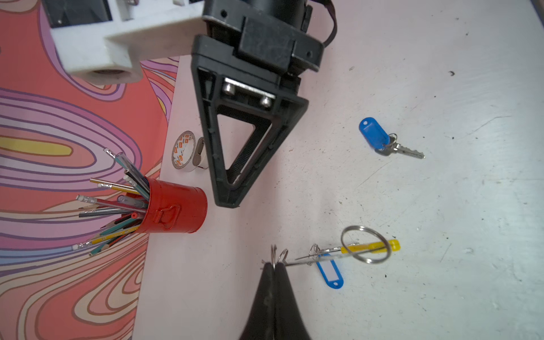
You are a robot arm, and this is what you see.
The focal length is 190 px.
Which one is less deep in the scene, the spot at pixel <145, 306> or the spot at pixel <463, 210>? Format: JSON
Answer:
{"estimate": "spot at pixel <463, 210>"}
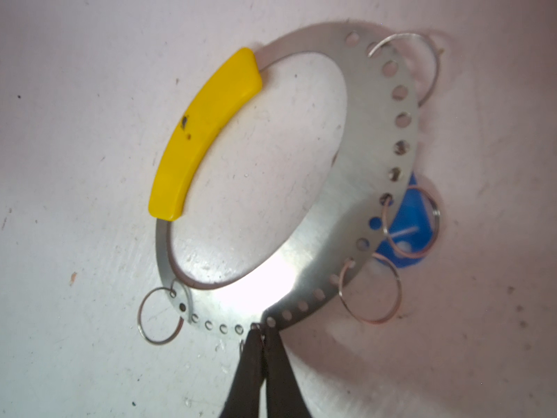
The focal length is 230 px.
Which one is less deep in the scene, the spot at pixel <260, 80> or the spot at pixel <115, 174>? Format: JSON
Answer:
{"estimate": "spot at pixel <260, 80>"}
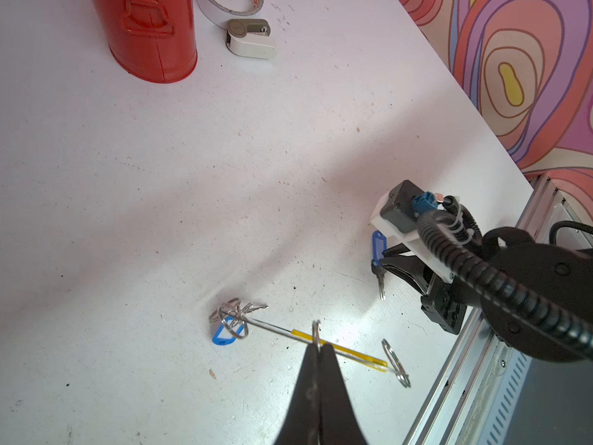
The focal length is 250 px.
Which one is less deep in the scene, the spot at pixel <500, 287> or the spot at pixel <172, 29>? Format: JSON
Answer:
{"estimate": "spot at pixel <500, 287>"}
